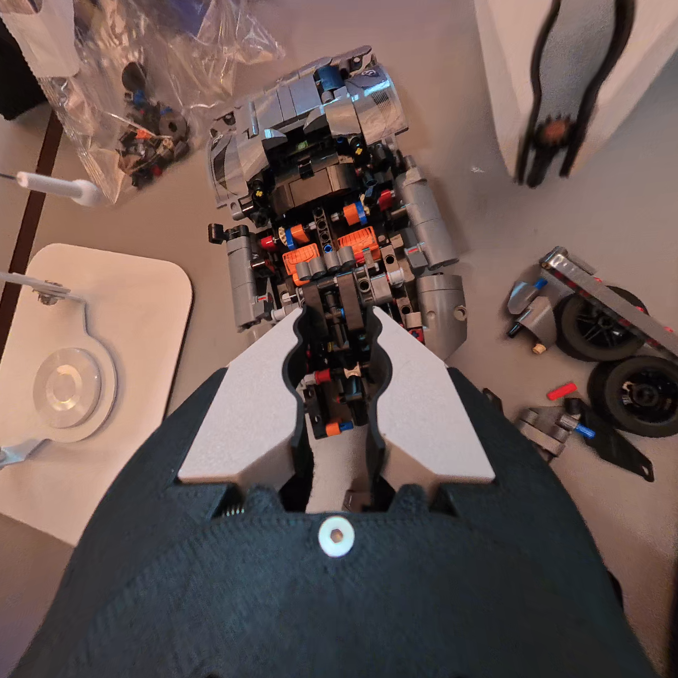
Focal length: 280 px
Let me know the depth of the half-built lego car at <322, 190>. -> Around 16.2 centimeters.
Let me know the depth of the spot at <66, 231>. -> Around 25.2 centimeters.
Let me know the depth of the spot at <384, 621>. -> Around 4.0 centimeters.
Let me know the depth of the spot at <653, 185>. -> Around 17.1 centimeters.
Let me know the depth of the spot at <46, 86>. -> Around 21.6 centimeters.
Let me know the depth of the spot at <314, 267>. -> Around 14.6 centimeters.
